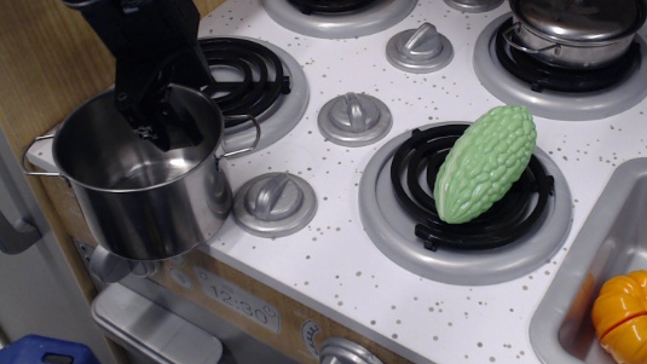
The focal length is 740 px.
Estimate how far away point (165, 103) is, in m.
0.402
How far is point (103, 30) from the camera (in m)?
0.389
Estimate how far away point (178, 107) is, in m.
0.415
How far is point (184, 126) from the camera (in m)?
0.421
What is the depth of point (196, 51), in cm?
45.8
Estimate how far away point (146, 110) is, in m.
0.405
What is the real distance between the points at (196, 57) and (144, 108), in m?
0.070
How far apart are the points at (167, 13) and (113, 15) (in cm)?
2.8
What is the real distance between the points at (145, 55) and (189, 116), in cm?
4.4
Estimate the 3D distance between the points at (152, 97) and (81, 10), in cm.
5.8
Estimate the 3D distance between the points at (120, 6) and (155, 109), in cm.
5.8
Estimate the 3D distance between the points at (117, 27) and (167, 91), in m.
0.042
